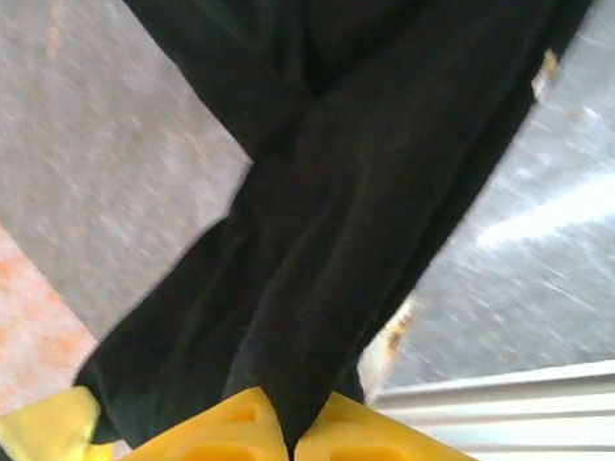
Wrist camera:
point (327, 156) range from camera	26.8 cm
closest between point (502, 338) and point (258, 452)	point (258, 452)
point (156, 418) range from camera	20.7 cm
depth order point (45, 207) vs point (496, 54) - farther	point (45, 207)
